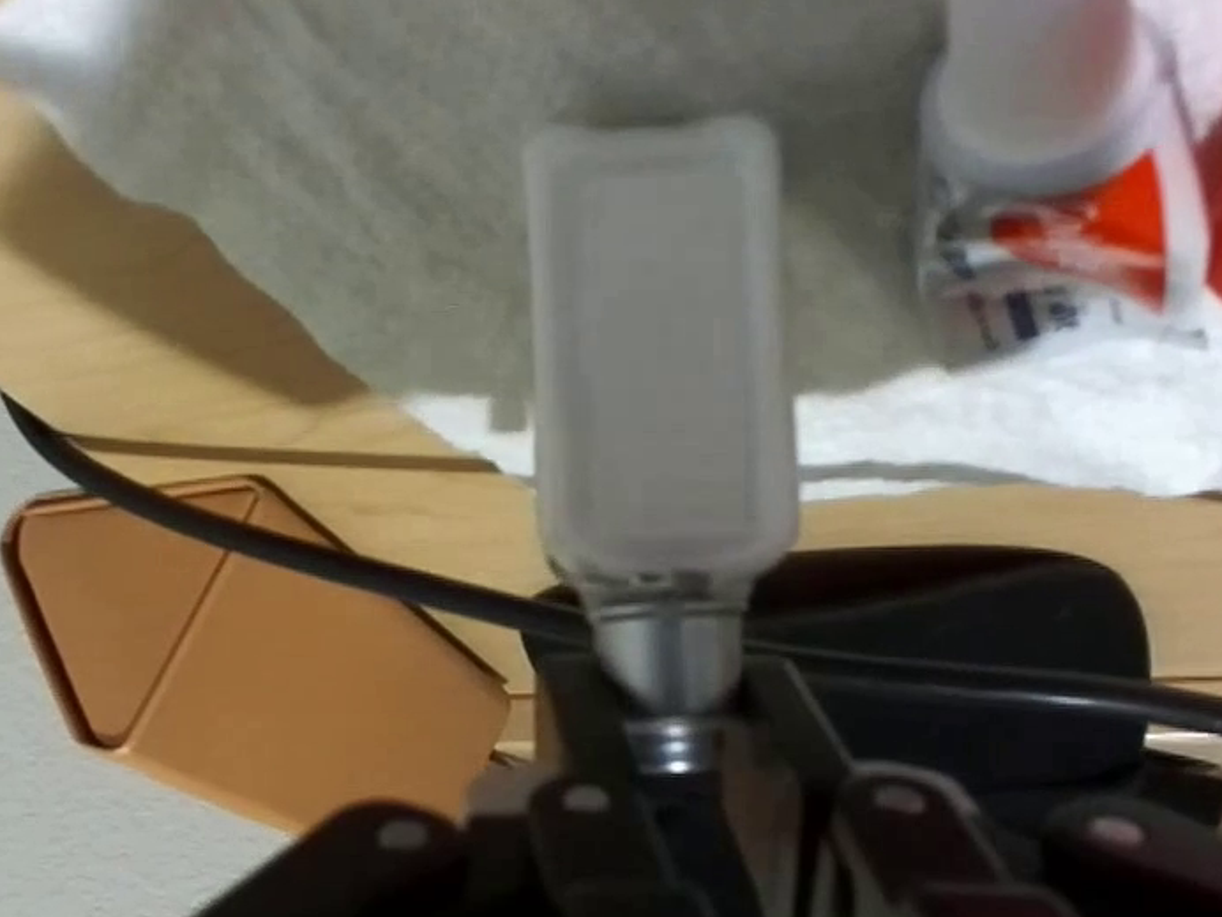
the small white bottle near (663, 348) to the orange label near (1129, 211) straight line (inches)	2.1
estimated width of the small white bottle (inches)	1.3
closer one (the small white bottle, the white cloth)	small white bottle
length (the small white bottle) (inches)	3.1
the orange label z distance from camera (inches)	5.7
